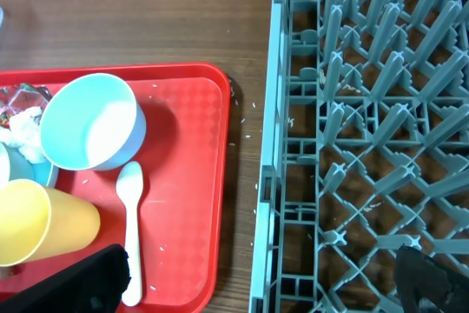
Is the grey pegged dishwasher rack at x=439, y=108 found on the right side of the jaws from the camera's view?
Yes.

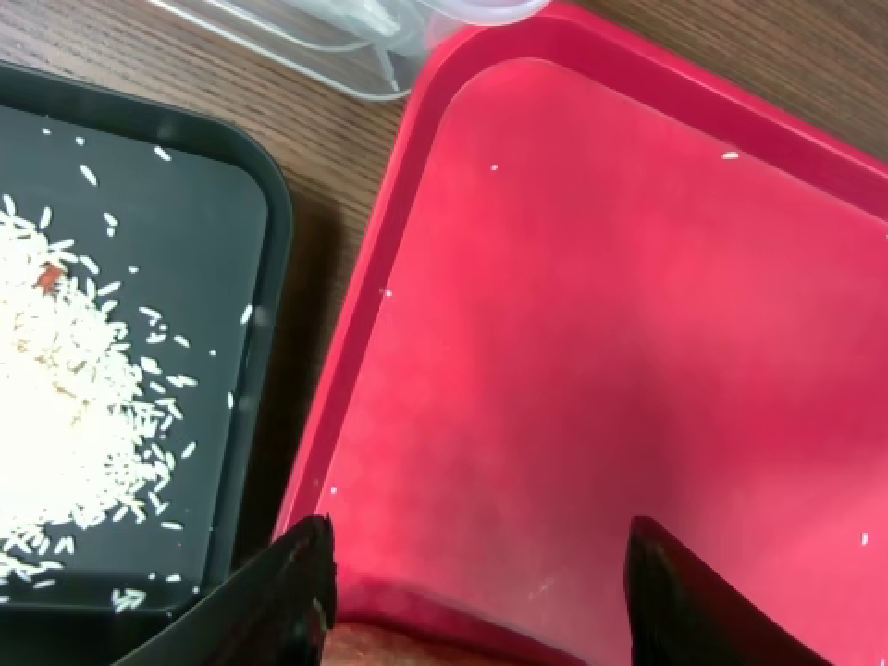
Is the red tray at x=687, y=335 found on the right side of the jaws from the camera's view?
Yes.

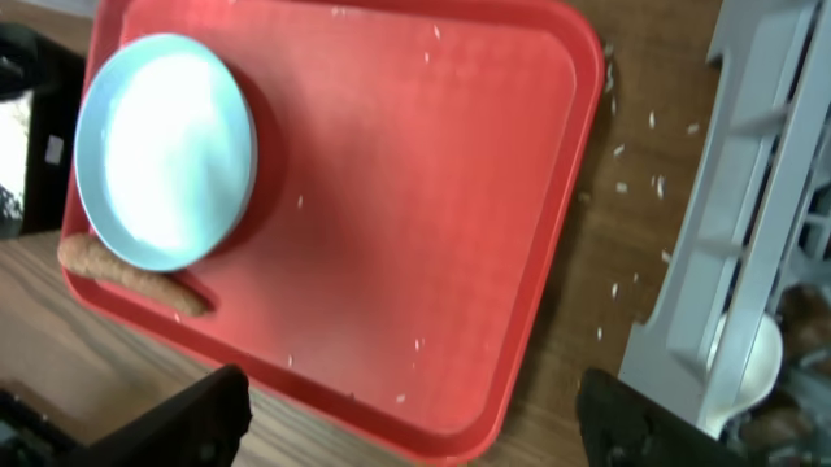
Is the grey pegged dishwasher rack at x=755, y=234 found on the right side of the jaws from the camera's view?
Yes.

